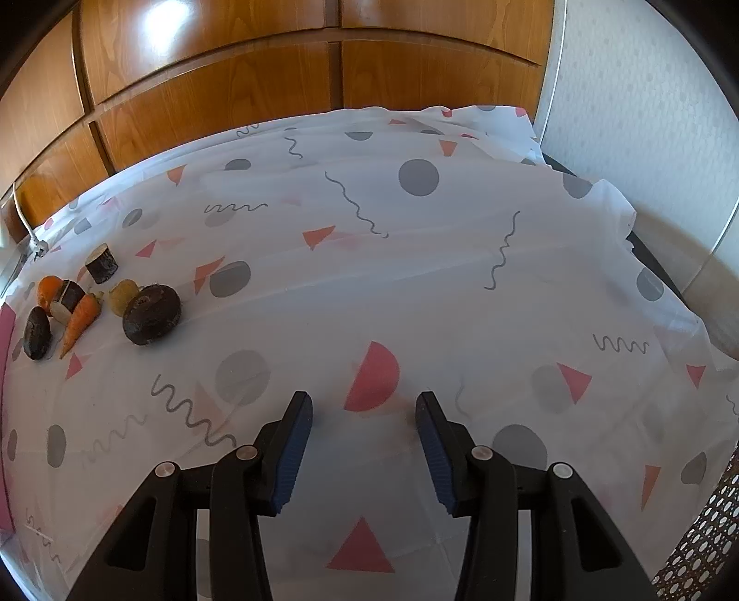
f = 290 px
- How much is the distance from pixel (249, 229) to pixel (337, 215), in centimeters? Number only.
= 7
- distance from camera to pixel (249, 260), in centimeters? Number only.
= 18
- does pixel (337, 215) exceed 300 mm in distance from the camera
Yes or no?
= no
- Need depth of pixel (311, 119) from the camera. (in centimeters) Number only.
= 32
